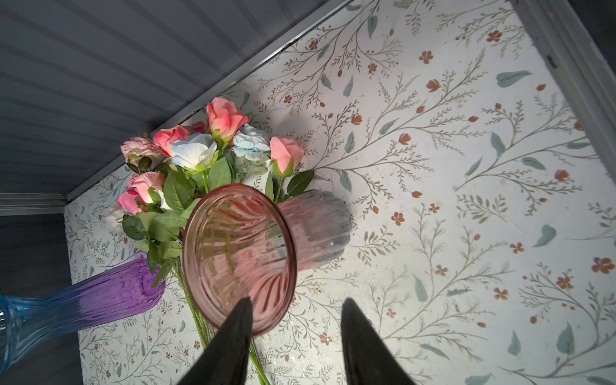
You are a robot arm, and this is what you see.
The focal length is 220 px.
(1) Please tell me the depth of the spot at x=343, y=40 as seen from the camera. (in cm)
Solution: Around 34.6 cm.
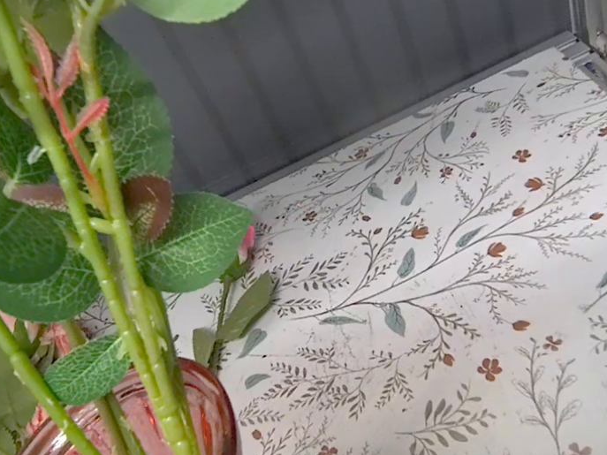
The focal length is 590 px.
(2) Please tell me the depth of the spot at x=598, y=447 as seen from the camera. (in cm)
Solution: Around 34.2 cm.
